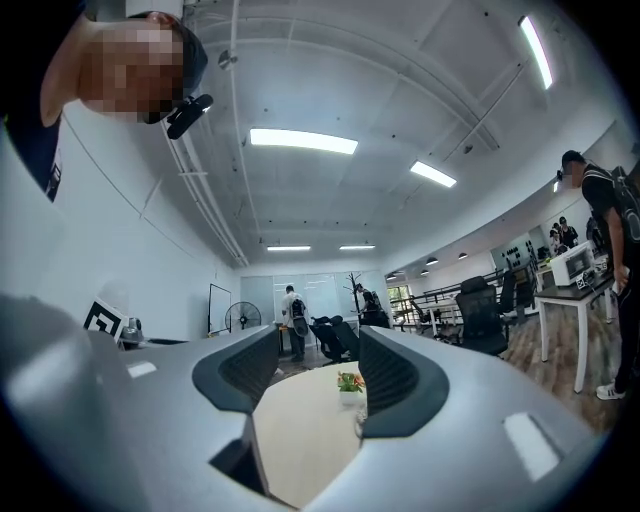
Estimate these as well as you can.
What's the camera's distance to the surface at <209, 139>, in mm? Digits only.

1545

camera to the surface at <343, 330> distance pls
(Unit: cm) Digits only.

218.5

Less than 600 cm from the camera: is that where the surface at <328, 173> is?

Yes.

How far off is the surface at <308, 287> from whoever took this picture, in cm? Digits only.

511.2

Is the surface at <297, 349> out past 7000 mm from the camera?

No.

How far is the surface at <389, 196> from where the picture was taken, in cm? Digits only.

376.4

